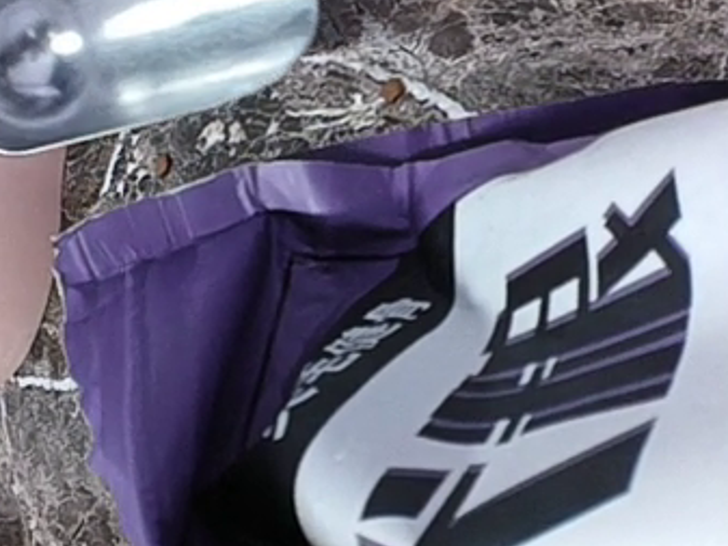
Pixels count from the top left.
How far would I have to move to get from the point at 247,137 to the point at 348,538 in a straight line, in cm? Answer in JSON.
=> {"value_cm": 22}
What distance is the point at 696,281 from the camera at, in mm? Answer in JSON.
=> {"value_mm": 67}
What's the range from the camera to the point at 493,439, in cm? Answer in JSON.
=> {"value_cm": 7}
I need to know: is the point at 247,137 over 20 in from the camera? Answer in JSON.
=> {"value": false}
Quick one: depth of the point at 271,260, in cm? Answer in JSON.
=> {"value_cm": 11}
